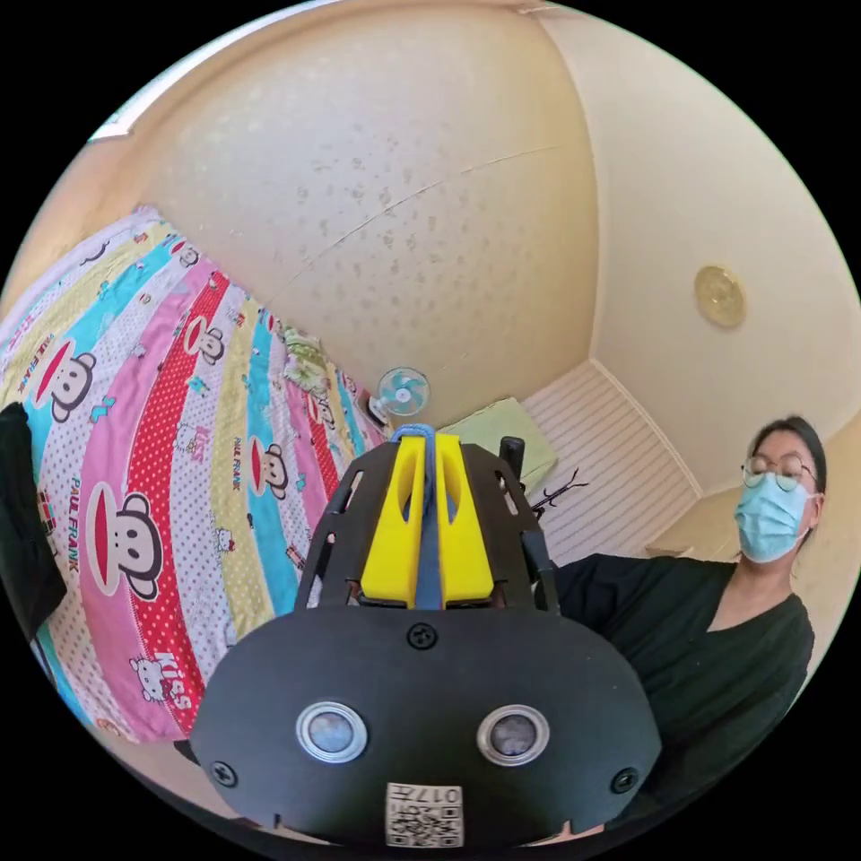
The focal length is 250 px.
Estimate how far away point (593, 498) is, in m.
2.27
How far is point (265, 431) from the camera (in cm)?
74.6
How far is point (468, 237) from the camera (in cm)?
125.8
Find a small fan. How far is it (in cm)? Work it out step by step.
Location: (402, 390)
Edges: (380, 384), (421, 410)
Apparent size = √((421 - 380)² + (410 - 384)²) = 49 px
Actual size ≈ 33.7 cm
Depth = focal length × actual size / apparent size = 250 × 33.7 / 49 = 171.9 cm
